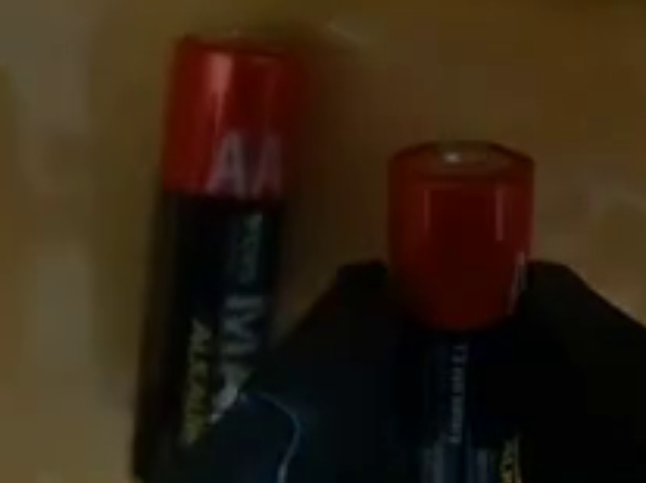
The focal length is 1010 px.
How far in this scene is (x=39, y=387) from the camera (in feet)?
0.377

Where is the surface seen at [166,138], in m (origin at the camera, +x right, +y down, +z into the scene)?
(-0.016, -0.010, 0.102)

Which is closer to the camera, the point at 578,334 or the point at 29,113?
the point at 578,334

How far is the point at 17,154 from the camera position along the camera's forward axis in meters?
0.107

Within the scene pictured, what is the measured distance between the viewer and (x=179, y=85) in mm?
99

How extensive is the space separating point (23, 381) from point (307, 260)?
3.5 cm

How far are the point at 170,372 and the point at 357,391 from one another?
0.115ft

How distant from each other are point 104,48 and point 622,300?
0.061 m

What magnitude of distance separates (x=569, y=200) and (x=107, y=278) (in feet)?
0.164

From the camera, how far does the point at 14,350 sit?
113 mm

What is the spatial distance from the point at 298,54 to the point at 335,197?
1.6 centimetres

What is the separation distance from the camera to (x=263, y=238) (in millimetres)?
102

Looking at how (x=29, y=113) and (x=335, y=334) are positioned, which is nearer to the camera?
(x=335, y=334)

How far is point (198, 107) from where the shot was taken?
9.8 cm

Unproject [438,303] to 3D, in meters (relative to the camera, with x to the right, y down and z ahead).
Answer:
(0.011, 0.005, 0.094)

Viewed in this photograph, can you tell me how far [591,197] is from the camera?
10.5 cm

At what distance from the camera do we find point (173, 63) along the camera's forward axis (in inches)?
3.94

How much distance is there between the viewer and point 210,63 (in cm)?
9.7

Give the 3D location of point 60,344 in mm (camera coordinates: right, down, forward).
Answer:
(-29, 11, 114)
